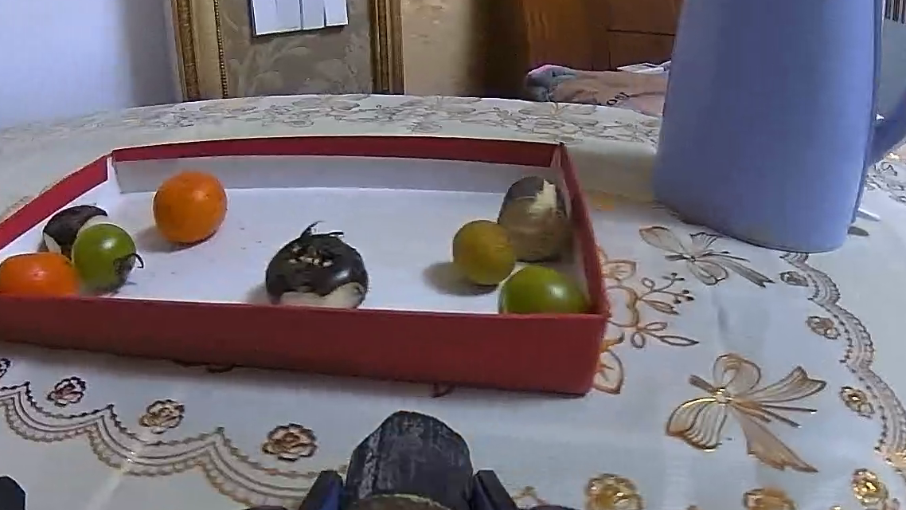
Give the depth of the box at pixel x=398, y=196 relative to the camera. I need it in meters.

0.347 meters

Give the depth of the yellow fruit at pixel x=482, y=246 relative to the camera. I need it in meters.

0.250 meters

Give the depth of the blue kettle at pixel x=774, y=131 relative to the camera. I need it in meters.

0.276 meters

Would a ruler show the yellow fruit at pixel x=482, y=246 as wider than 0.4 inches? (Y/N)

Y

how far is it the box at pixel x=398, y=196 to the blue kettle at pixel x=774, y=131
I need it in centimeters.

22.9 centimeters

